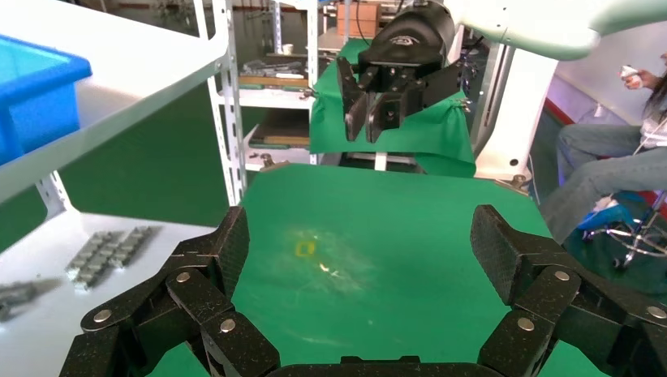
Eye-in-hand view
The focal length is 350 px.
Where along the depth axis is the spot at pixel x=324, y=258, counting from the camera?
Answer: Approximately 21.7 in.
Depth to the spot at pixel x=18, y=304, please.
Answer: Somewhere near 22.3 in.
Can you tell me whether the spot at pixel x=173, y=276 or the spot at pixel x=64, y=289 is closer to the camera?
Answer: Looks like the spot at pixel x=173, y=276.
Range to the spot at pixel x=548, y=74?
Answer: I'd estimate 57.9 in.
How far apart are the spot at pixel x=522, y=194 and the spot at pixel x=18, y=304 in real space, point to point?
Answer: Around 36.6 in.
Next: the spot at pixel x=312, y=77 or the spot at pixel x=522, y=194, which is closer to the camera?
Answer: The spot at pixel x=522, y=194 is closer.
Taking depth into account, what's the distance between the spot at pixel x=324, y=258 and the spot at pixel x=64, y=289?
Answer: Roughly 17.8 in.
